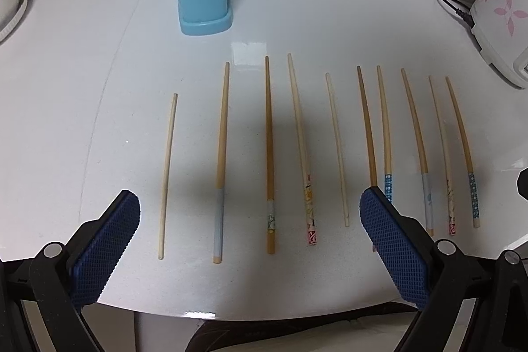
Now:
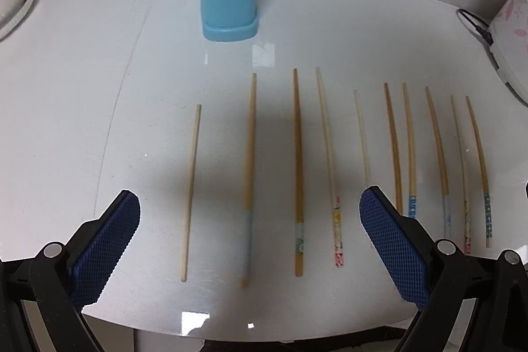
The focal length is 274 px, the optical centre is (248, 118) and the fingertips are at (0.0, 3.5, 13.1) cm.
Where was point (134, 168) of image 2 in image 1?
[116, 153]
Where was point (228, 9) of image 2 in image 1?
[202, 4]
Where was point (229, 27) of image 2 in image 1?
[204, 21]
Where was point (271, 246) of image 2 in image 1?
[244, 224]
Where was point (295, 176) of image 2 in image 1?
[266, 156]
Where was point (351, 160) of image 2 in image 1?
[323, 140]
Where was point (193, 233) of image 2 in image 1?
[170, 211]
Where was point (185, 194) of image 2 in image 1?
[162, 174]
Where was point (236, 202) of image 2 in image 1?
[209, 181]
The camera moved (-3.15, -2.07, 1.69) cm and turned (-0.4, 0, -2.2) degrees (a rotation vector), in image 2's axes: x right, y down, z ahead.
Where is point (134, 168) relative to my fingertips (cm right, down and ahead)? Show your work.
Same point in image 1: (116, 153)
Lens distortion: large, but it has little effect on this depth
With the camera's turn undone = (116, 153) rotated by (0.4, 0, 2.2) degrees = (115, 146)
Disparity in y = 146 − 168 = -22 px
Pixels from centre = 146 − 118 = 28 px
Depth = (focal length × move down − pixels from centre × move ahead) / disparity = (274 × (-2.07) − 28 × 1.69) / (-22) = (-567.18 − 47.32) / (-22) = -614.5 / (-22) = 27.9 cm
Right of the camera ≈ -12.5 cm
Down from the camera ≈ 5.4 cm
From the fingertips = (right, down, depth) − fingertips = (-12.5, 5.4, 27.9) − (0.0, 3.5, 13.1) = (-12.5, 1.9, 14.8) cm
Between the fingers? no
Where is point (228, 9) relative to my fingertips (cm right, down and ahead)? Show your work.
Same point in image 1: (202, 4)
Lens distortion: too large to triangulate
Depth ≈ 31.6 cm
Right of the camera ≈ -2.5 cm
Down from the camera ≈ -13.4 cm
From the fingertips = (right, down, depth) − fingertips = (-2.5, -13.4, 31.6) − (0.0, 3.5, 13.1) = (-2.5, -16.9, 18.5) cm
Between the fingers? no
